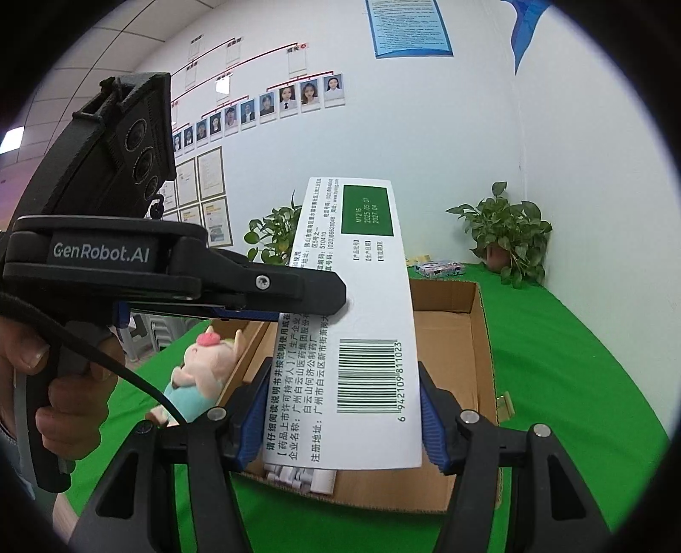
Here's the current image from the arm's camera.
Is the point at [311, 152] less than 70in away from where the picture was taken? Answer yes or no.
yes

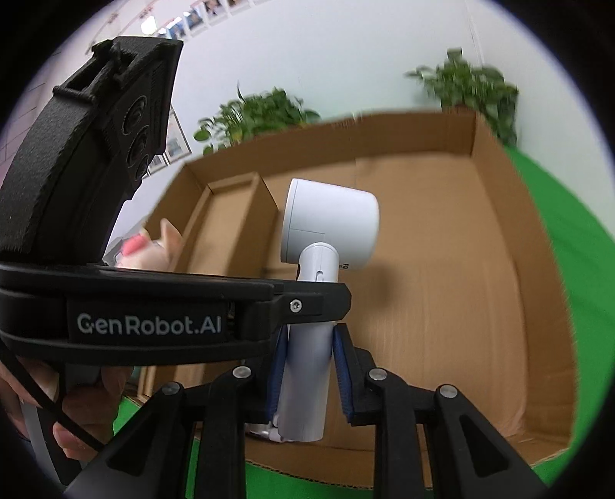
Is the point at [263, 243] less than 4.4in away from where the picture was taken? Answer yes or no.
no

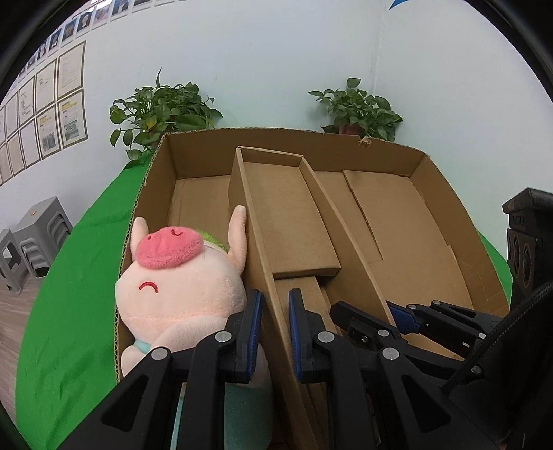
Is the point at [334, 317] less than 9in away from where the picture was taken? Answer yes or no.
yes

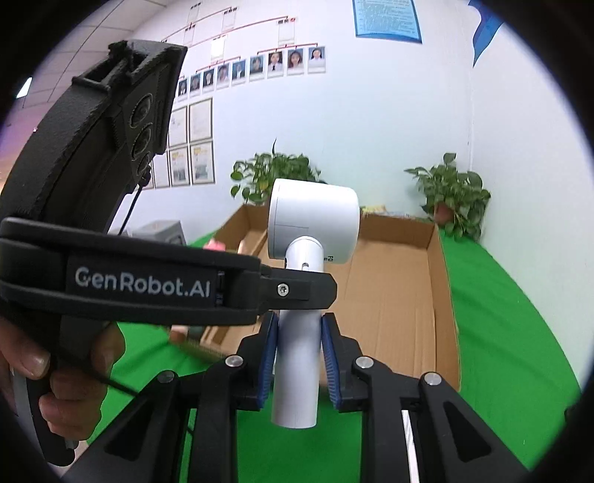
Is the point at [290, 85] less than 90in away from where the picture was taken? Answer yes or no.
yes

